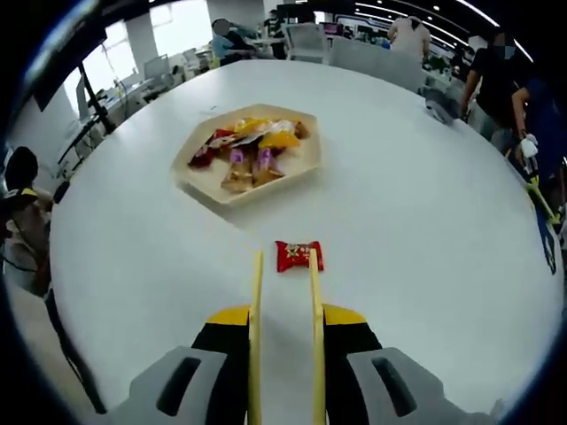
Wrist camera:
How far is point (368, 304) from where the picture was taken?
Approximately 147 mm
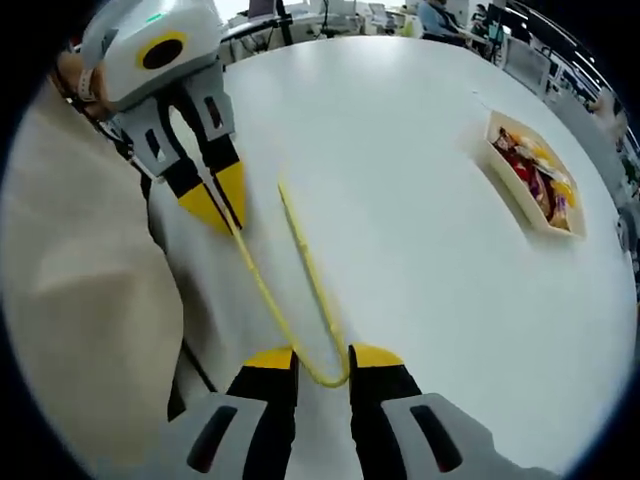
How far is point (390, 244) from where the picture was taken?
Approximately 156 mm
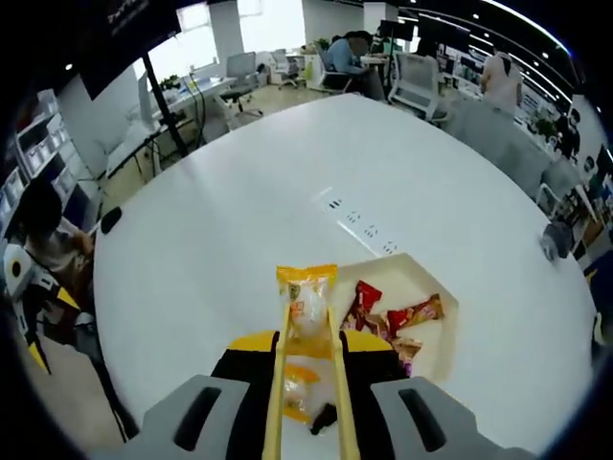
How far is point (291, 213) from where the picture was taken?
Approximately 360 mm
